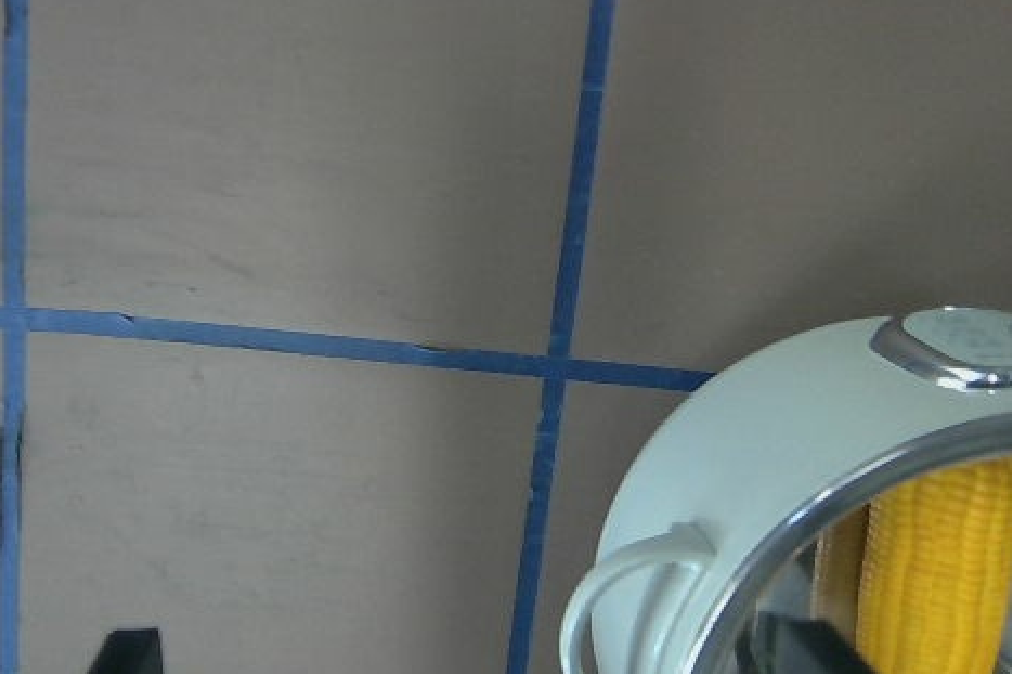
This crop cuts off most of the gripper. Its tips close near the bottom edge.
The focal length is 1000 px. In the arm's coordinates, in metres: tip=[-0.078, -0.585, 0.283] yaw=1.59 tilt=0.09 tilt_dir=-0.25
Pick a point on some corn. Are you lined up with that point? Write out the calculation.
Corn: pixel (943, 532)
Going straight down, the gripper lands at: (425, 298)
Gap right in the image ≈ 0.183 m
Gap up in the image ≈ -0.068 m
Image right, in the arm's axes = (cos(yaw), sin(yaw)) = (cos(1.59), sin(1.59)) = (-0.019, 1.000)
Image up, in the arm's axes = (-sin(yaw), cos(yaw)) = (-1.000, -0.019)
Move = gap right × image right + gap up × image up = 0.183 × (-0.019, 1.000) + (-0.068) × (-1.000, -0.019) = (0.065, 0.184) m
Goal = tip + move = (-0.078, -0.585) + (0.065, 0.184) = (-0.013, -0.401) m
Distance to move = √(0.065² + 0.184²) = 0.195 m
Lined up (within 0.02 m)? 0.195 ≥ 0.02, so no
